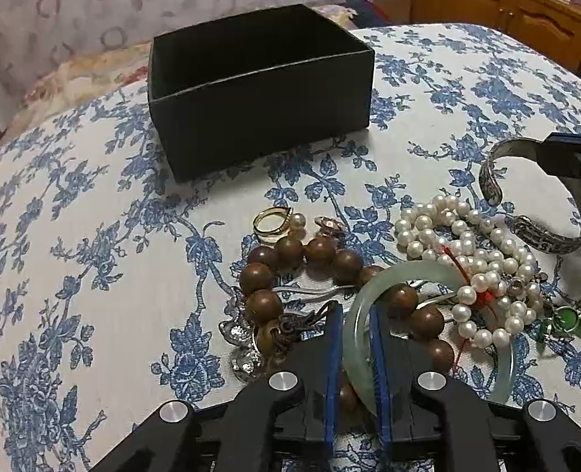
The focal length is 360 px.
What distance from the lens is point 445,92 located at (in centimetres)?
25.0

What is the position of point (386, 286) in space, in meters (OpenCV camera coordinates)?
(0.033, 0.018, 0.119)

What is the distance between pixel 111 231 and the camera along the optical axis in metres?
0.187

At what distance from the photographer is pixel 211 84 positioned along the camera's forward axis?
0.540 feet

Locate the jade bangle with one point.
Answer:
[359,322]

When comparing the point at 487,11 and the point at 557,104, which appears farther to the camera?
the point at 487,11

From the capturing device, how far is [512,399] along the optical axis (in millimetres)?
109

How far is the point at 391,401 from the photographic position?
6.8 centimetres

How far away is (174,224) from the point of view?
185mm

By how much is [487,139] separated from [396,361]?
193 millimetres

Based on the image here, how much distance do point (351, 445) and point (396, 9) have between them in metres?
1.982

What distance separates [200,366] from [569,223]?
20.5 cm

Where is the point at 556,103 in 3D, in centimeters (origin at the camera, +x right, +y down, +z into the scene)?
(23.7, -12.2, 24.1)

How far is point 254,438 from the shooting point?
0.059m

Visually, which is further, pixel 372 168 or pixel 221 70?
pixel 221 70

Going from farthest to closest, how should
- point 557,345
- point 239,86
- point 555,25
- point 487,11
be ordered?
point 487,11 > point 555,25 > point 239,86 > point 557,345

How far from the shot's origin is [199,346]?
141 mm

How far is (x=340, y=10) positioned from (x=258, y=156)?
1339 mm
